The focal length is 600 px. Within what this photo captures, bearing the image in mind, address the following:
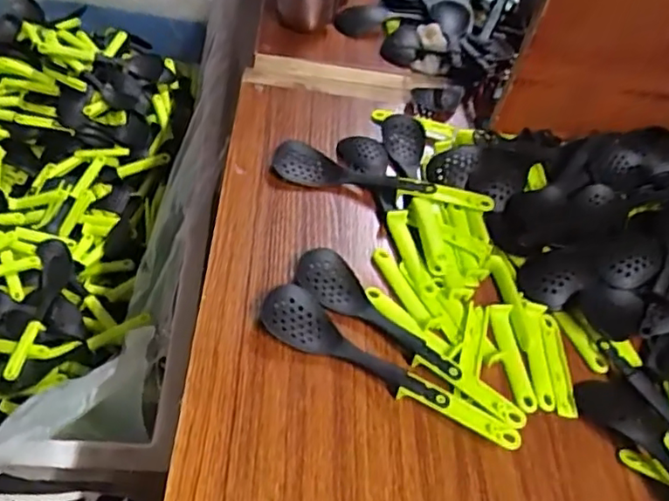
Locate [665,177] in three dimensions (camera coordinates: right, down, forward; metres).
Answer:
(0.291, -0.064, 0.529)

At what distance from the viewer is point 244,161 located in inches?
19.40

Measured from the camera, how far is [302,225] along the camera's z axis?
462 millimetres

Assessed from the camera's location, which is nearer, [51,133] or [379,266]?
[379,266]

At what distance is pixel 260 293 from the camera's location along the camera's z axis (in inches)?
15.98

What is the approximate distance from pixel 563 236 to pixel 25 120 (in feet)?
2.463

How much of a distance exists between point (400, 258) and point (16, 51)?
75.9 centimetres

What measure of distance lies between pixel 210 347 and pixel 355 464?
0.112m

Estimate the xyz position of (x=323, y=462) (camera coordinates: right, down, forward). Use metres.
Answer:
(-0.006, 0.121, 0.343)

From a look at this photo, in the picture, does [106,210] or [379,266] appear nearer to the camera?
[379,266]

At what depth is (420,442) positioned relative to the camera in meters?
0.361

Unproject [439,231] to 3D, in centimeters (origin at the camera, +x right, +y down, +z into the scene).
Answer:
(8.3, -1.5, 47.3)

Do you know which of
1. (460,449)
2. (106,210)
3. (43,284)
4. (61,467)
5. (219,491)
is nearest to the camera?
(219,491)

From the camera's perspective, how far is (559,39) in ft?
1.606

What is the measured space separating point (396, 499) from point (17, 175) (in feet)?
2.518

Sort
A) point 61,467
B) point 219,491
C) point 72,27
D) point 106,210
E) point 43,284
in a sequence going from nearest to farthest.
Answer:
point 219,491 < point 61,467 < point 43,284 < point 106,210 < point 72,27

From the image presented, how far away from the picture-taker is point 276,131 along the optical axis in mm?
521

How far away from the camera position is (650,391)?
15.84 inches

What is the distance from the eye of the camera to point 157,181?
89.4 centimetres

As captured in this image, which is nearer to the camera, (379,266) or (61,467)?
(379,266)

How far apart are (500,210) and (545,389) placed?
0.155m

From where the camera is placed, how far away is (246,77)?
0.565 m

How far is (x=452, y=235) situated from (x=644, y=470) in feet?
0.665
